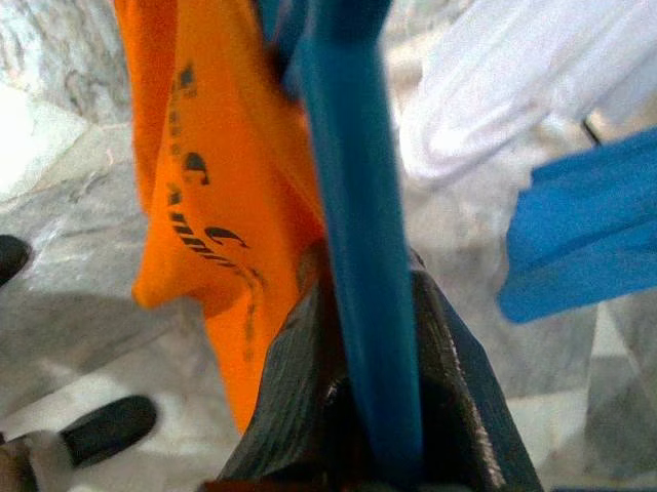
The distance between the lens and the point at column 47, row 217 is 63 cm.
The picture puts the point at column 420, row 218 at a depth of 84 cm.
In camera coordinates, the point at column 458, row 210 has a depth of 87 cm.
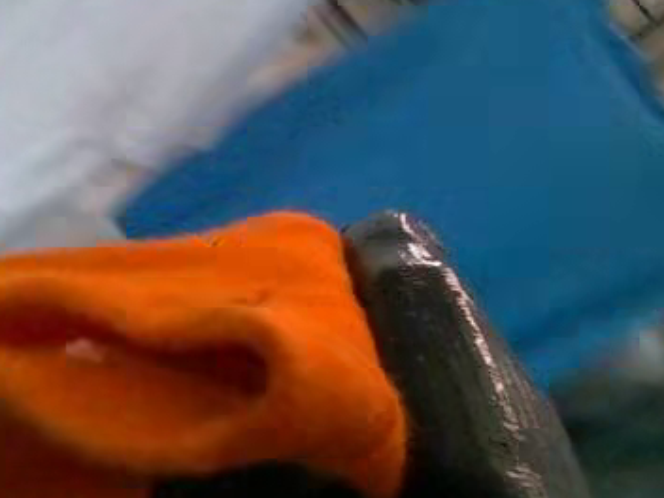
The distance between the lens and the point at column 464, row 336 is 7 cm.
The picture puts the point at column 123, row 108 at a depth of 64 cm.
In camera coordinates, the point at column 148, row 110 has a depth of 62 cm.
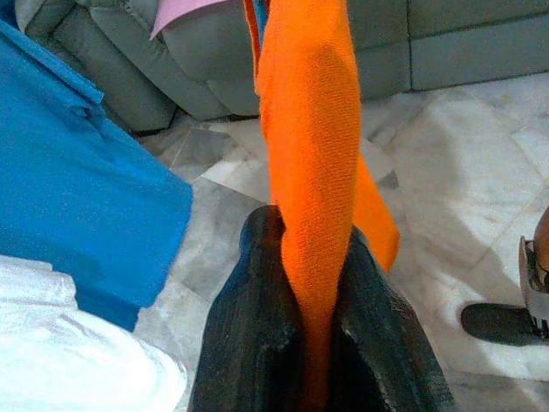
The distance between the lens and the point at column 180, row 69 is 98 cm.
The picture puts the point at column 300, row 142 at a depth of 7 cm.
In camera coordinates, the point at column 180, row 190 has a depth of 95 cm.
